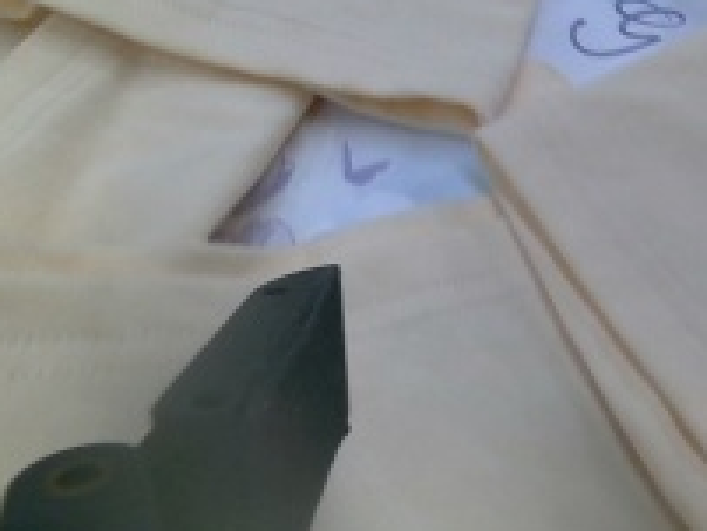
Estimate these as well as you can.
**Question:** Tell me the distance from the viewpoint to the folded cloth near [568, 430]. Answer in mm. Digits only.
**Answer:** 146

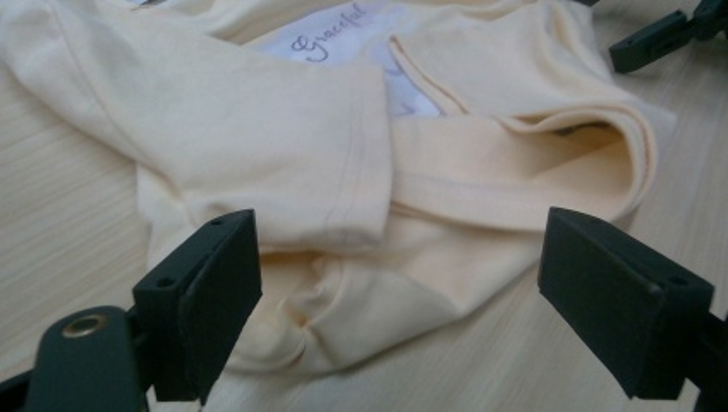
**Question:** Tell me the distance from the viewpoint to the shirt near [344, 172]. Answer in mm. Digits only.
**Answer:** 141

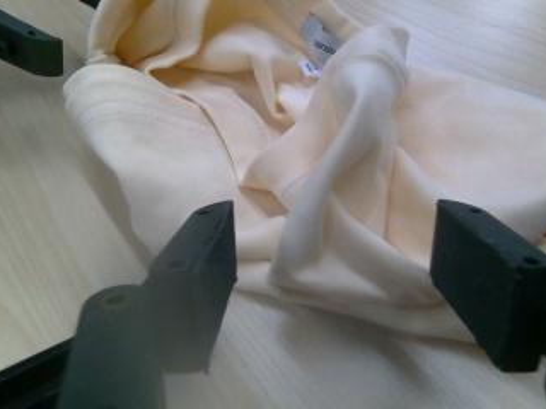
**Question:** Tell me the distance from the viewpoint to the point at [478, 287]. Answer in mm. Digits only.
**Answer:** 75

